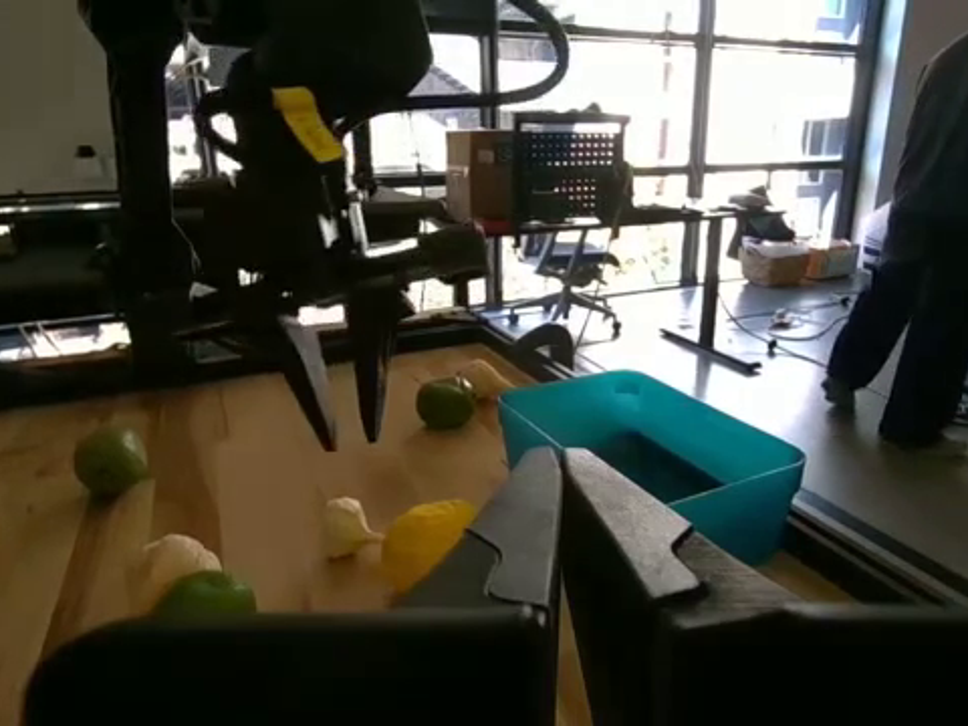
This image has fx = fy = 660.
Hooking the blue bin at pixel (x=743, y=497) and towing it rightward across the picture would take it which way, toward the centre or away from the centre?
away from the centre
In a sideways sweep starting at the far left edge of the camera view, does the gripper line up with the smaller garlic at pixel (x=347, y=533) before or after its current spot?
before
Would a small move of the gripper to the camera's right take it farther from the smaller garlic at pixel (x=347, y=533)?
yes
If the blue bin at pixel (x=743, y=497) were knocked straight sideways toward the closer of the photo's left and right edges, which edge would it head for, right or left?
right
